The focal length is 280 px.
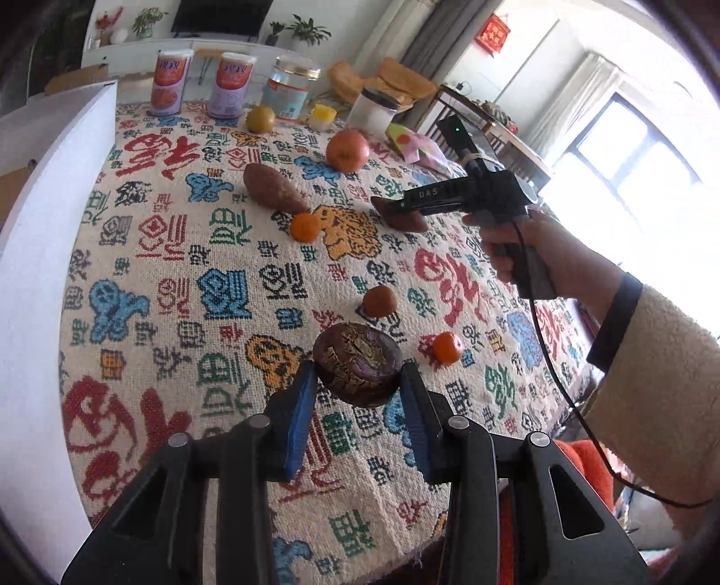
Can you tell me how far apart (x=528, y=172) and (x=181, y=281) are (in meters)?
3.577

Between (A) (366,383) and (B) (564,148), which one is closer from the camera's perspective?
(A) (366,383)

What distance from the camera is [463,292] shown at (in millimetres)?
376

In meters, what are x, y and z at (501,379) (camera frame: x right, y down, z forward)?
(0.185, 0.104, 0.311)

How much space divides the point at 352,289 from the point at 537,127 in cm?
372.6

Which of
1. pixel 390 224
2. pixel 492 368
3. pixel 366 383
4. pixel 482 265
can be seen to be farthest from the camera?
pixel 482 265

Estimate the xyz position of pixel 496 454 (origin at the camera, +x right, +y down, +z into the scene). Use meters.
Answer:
(0.039, 0.044, 0.062)

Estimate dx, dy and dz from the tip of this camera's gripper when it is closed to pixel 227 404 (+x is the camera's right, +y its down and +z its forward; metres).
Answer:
(-0.091, 0.041, 0.041)

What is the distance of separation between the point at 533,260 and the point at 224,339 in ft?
0.968

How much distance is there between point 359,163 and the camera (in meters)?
0.397

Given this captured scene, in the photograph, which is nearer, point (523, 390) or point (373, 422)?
point (373, 422)

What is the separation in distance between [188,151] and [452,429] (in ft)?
1.378

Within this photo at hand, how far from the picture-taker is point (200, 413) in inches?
6.24

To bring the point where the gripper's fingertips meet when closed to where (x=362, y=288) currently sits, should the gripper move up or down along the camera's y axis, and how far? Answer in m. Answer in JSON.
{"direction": "up", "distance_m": 0.045}

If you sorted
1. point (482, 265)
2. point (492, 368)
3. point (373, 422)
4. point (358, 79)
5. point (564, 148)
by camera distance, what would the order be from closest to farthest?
point (373, 422)
point (492, 368)
point (482, 265)
point (358, 79)
point (564, 148)

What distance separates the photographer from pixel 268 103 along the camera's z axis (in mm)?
391

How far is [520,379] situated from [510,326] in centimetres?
8.9

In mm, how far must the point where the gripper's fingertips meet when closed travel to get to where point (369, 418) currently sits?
105

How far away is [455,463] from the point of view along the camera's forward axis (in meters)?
0.060

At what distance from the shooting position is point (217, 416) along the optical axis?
0.535ft

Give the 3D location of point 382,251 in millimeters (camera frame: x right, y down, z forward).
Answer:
(32, -58, 343)

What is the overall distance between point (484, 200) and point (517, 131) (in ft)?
10.274

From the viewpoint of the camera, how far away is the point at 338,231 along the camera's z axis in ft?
1.064

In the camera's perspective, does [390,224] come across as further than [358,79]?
No

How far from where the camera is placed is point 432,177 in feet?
1.935

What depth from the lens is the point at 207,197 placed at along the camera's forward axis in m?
0.267

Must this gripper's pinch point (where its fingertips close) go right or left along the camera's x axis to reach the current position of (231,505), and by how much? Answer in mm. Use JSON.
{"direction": "left", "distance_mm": 27}
